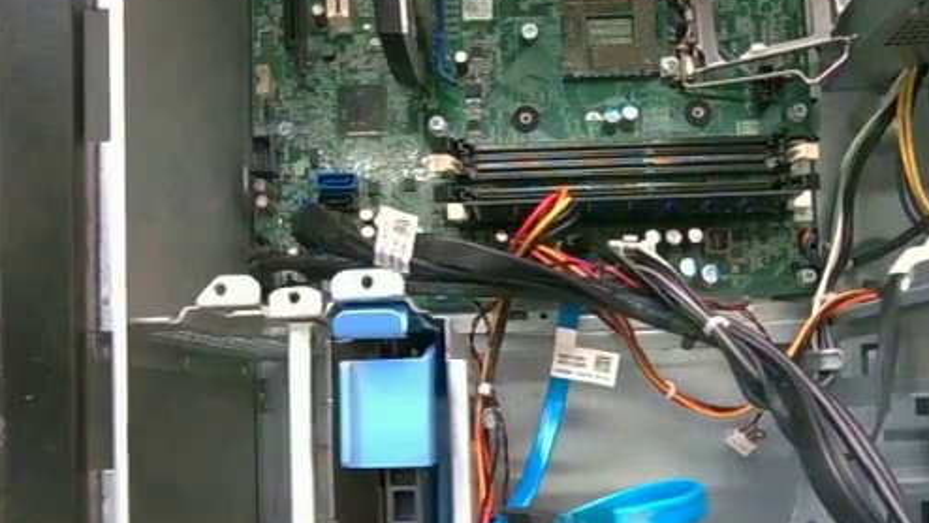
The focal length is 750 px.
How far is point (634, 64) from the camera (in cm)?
32.2
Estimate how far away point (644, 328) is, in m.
0.329
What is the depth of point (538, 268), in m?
0.249
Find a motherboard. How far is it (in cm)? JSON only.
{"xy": [459, 66], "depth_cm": 31.9}
